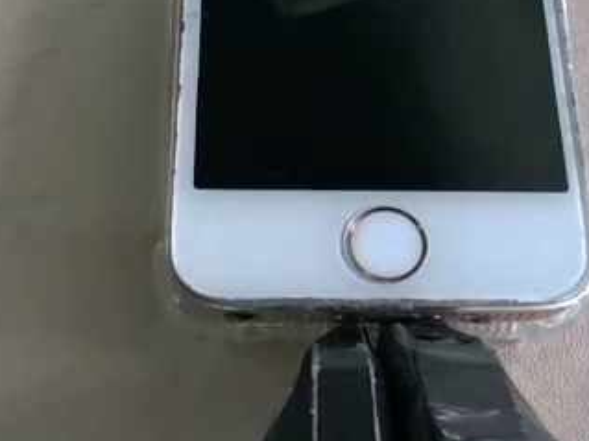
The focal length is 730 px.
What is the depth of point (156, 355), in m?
0.105
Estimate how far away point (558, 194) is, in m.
0.101
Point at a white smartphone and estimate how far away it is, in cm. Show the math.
Position in the image: (379, 155)
Edge pixels: (178, 77), (569, 77)
Apparent size = 569 - 178 = 391 px
Real size ≈ 5.7 cm
Depth = focal length * real size / apparent size = 730 * 5.7 / 391 = 10.6 cm
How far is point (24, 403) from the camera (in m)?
0.103
